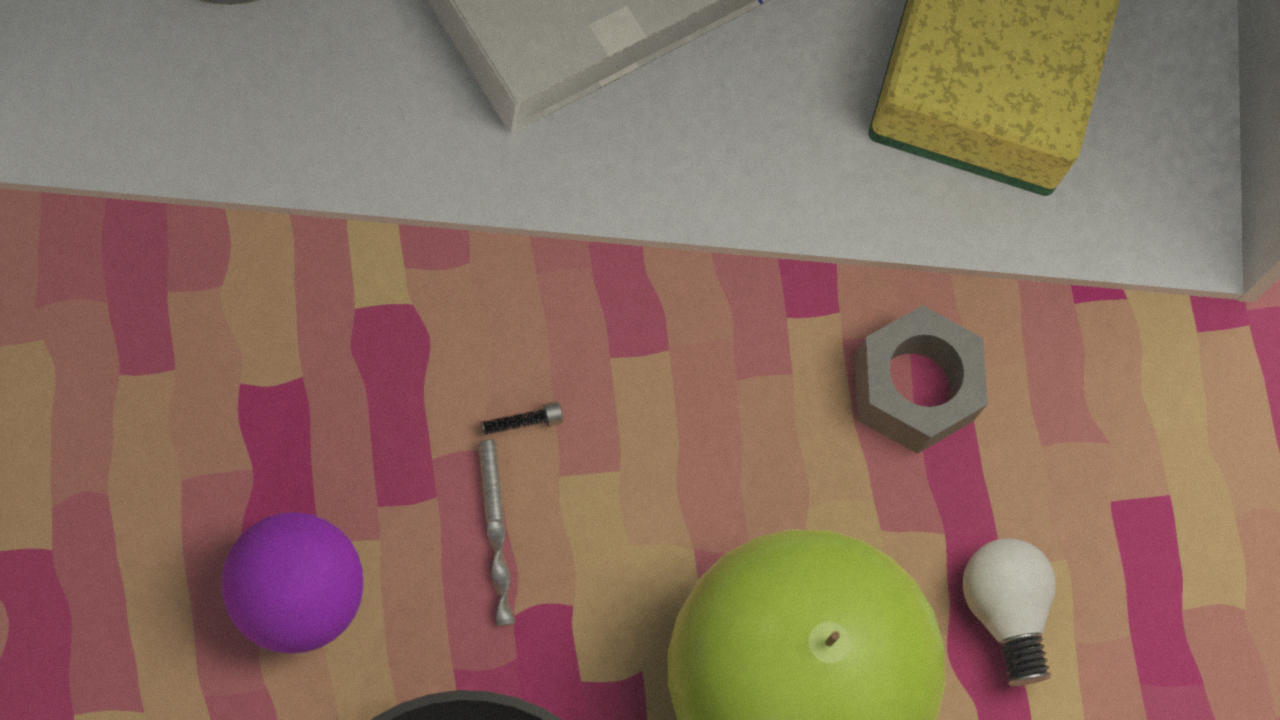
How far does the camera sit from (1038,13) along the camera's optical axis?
839 mm

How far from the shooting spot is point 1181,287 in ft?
2.80

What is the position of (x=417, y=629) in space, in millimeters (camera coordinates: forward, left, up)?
(796, 69, -84)

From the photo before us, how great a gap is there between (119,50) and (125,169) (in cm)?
4.2

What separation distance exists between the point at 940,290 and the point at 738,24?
11.3 cm

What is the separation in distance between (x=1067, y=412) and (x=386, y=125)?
0.799 ft

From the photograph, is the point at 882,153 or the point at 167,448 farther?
the point at 882,153

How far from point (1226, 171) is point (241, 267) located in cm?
33.3

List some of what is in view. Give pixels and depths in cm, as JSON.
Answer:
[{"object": "nut", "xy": [936, 346], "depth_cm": 83.0}]

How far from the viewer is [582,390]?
82.5 cm

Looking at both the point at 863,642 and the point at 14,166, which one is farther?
the point at 14,166

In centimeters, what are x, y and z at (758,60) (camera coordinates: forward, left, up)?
(86.1, -4.0, 10.1)

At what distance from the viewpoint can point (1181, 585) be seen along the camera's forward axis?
0.83 metres

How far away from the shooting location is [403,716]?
761 millimetres

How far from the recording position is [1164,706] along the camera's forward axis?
81.4cm

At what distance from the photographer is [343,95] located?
0.84 m

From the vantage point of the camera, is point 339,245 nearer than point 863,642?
No

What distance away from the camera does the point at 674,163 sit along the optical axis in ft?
2.78
